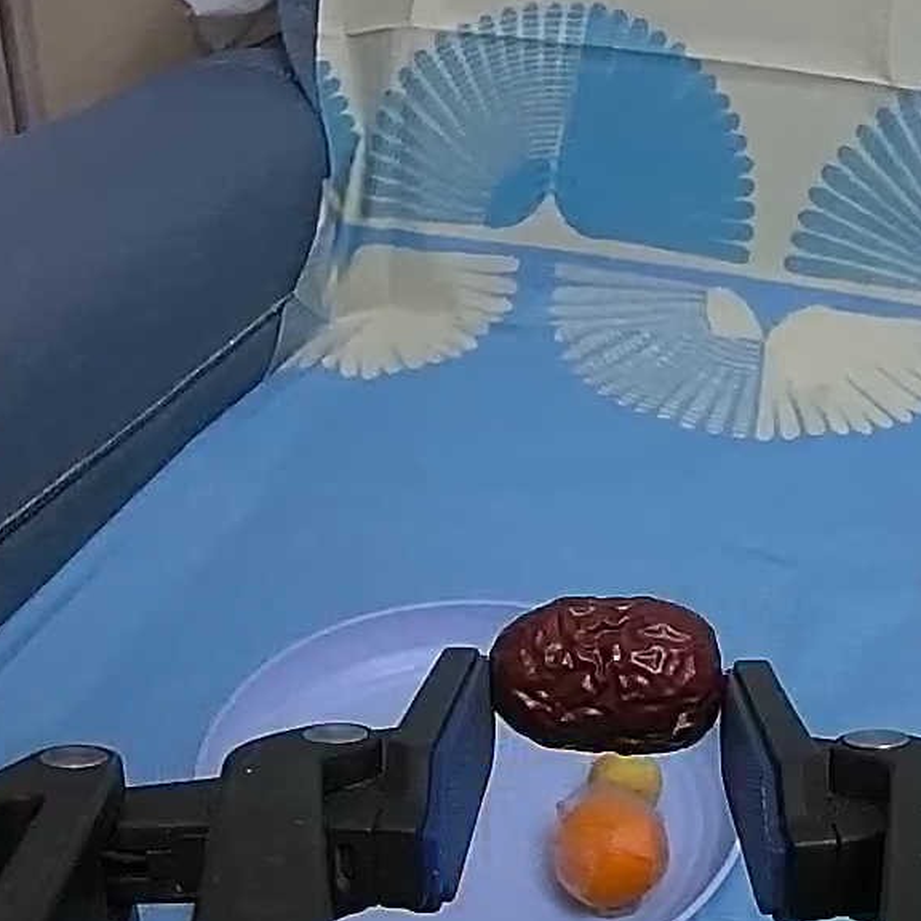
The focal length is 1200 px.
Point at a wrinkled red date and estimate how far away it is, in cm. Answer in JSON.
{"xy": [587, 670], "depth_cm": 13.5}
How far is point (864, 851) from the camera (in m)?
0.09
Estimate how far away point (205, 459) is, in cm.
62.3
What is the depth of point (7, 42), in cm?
105.9
